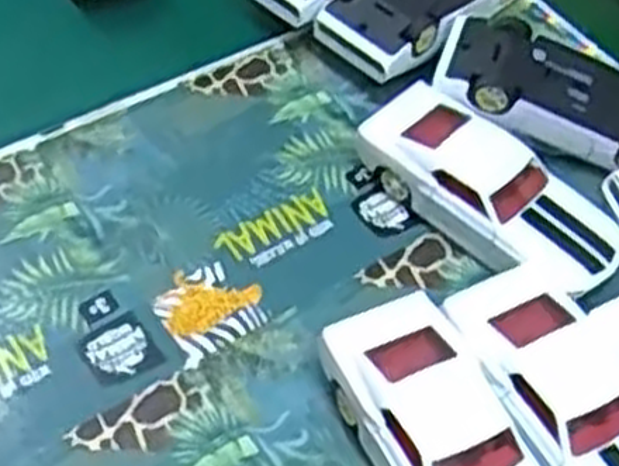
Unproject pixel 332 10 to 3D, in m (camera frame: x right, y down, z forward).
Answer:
(0.012, -0.113, 0.533)

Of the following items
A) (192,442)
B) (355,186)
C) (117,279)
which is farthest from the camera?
(355,186)

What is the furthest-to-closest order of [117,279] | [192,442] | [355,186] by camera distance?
[355,186]
[117,279]
[192,442]

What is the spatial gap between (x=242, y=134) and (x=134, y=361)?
0.138 meters

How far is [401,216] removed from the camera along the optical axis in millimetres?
493

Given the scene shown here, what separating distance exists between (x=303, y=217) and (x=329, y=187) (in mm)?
22

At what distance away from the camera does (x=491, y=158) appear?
47.5 cm

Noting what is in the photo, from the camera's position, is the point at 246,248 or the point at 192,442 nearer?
the point at 192,442

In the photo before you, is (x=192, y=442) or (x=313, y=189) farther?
(x=313, y=189)

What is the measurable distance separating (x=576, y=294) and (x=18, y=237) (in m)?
0.246

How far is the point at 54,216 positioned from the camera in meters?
0.471

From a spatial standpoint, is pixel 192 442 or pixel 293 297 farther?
pixel 293 297

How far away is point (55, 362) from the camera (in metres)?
0.426

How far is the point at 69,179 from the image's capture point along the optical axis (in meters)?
0.485

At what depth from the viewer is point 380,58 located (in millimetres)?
520

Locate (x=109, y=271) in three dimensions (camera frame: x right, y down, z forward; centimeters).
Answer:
(-8.8, 1.7, 45.7)

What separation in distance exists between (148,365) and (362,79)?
0.659 ft

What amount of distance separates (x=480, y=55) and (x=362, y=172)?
8.2 centimetres

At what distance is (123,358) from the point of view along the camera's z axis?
43.0 cm

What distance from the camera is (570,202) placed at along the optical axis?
0.483 meters

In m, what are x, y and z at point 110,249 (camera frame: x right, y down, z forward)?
(-0.088, 0.007, 0.463)

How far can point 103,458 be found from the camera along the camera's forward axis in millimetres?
403

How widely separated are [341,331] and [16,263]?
0.147 metres
